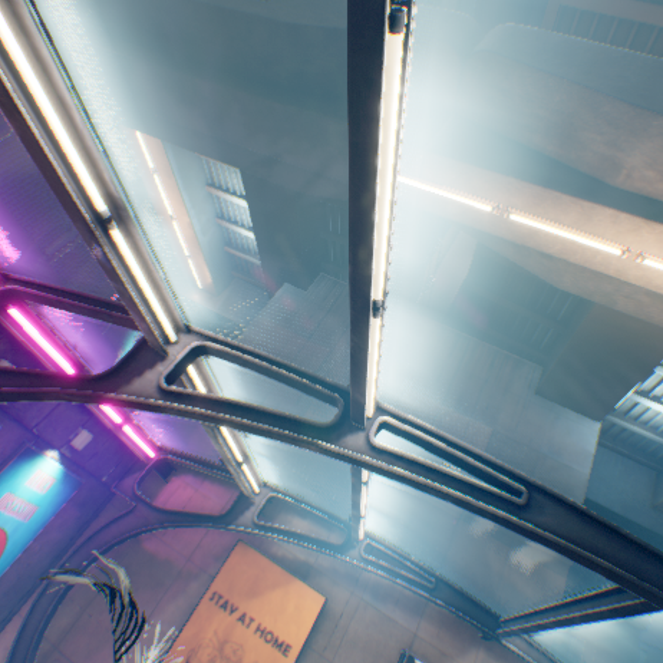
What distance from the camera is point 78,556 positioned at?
11.9 meters

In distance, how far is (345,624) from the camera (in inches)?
480

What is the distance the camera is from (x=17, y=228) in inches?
319

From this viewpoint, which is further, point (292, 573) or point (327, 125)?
point (292, 573)

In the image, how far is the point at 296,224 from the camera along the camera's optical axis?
50.1 ft

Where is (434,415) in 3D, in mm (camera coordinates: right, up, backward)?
(3380, -2676, -15115)

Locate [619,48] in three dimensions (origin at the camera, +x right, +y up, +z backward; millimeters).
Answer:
(5719, 5633, -8394)

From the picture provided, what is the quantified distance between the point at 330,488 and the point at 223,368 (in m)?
5.59

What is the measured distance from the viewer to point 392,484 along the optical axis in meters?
14.0

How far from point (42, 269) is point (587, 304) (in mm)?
12765

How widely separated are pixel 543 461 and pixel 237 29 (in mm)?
14332

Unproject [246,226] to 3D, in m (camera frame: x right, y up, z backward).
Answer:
(-3.65, 4.62, -19.68)

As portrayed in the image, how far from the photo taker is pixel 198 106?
11275 mm

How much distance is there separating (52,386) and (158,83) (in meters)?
8.77

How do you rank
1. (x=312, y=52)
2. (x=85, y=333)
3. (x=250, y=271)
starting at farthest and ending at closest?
(x=250, y=271)
(x=85, y=333)
(x=312, y=52)

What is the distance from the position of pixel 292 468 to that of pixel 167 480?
3659 millimetres

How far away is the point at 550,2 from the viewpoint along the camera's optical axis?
8180mm

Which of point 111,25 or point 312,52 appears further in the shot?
point 111,25

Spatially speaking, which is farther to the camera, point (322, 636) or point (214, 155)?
point (214, 155)

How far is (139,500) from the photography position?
41.3 ft

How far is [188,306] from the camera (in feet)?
77.7

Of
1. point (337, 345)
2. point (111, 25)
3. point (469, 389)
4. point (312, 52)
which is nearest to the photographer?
point (312, 52)

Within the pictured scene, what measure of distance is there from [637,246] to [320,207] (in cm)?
1052
